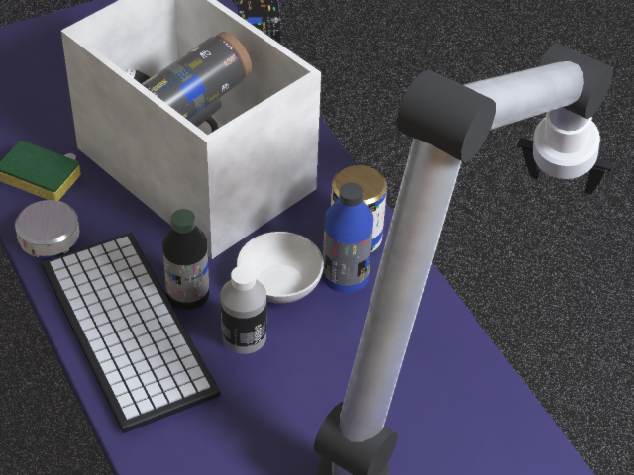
Taking depth into account, the bottle at <348, 240> and point <378, 407> are 1 ft apart.
The sponge at <39, 170> and the jar at <201, 74> sit about 1 ft from each other.
Along the camera's viewing axis, the jar at <201, 74> is 6 ft out.
Relative to the camera, the sponge at <39, 170> sits at a depth of 6 ft.
Measured from the camera, the keyboard at <129, 332> is 6 ft away.
